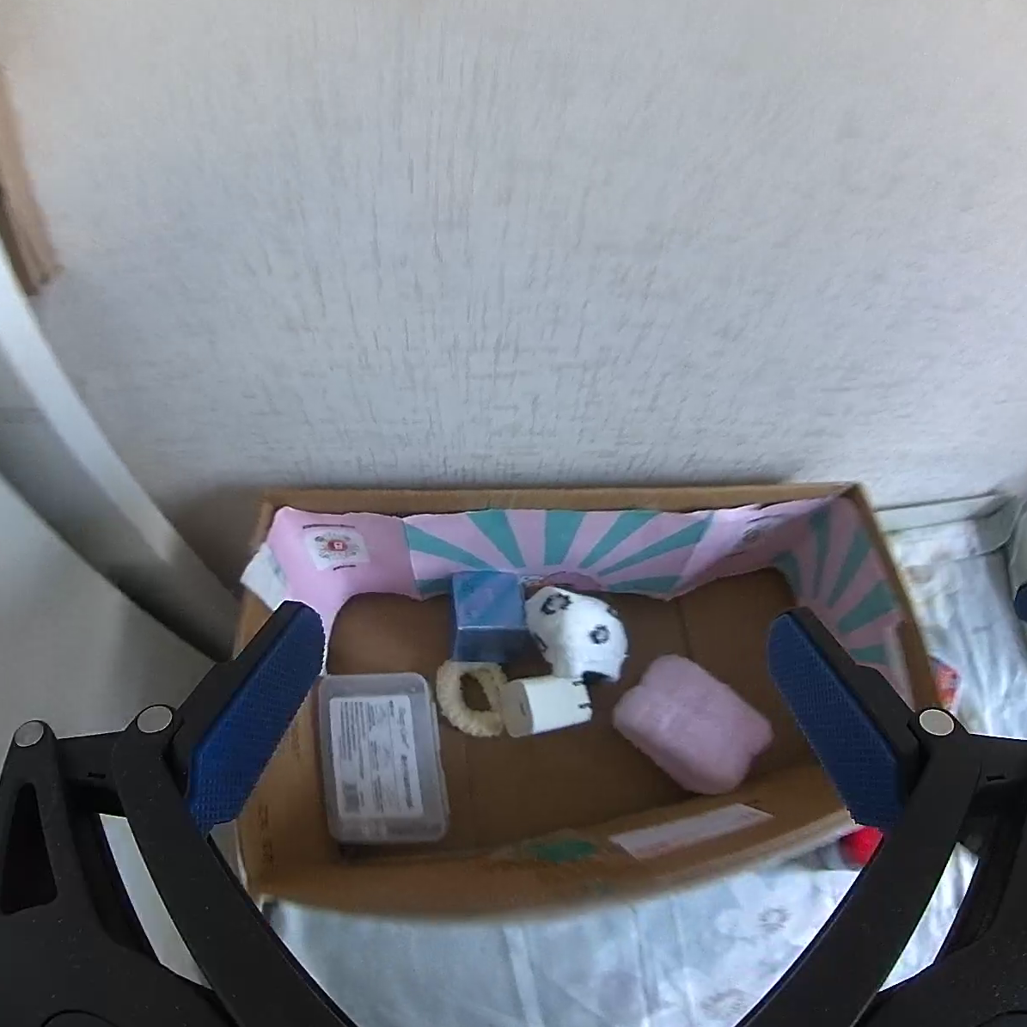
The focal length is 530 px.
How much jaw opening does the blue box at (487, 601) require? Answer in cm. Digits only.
3.4
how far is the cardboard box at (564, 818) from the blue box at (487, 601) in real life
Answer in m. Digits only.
0.124
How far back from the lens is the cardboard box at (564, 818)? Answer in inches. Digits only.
9.0
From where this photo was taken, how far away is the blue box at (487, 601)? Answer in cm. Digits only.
24.7
